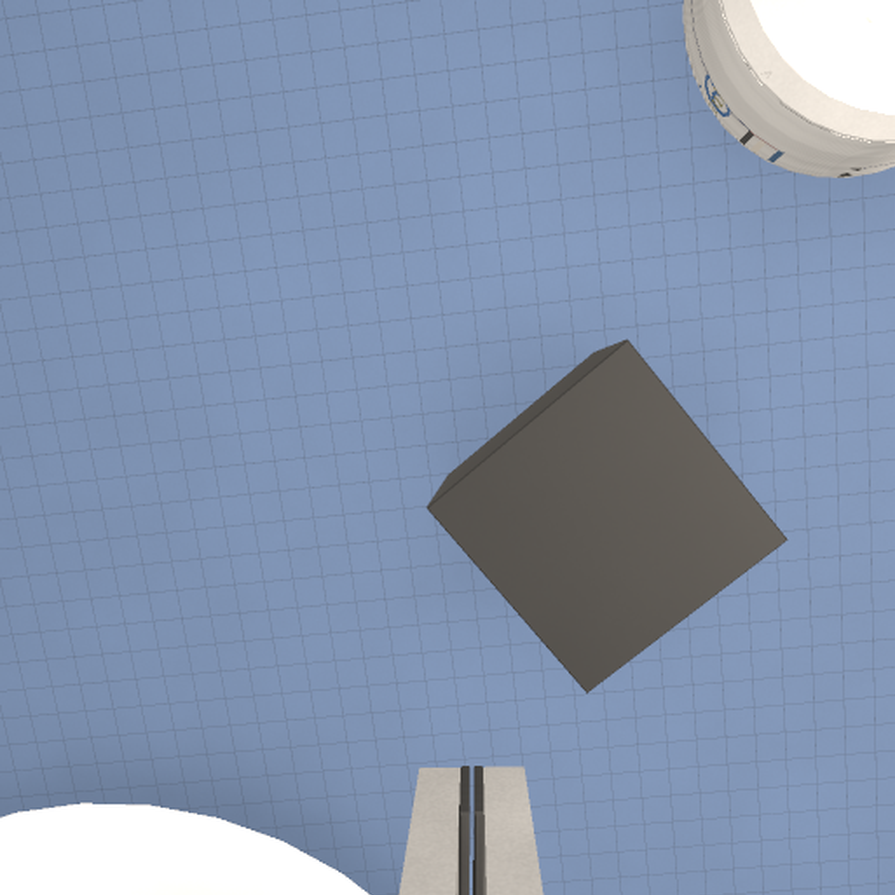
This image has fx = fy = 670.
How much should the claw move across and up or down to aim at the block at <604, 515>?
3 cm right; 6 cm up
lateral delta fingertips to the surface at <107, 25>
10 cm left
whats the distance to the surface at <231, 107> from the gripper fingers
19 cm
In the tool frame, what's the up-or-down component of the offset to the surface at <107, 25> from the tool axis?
19 cm up
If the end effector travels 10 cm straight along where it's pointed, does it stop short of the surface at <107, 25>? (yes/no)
No
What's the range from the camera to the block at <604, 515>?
14 cm
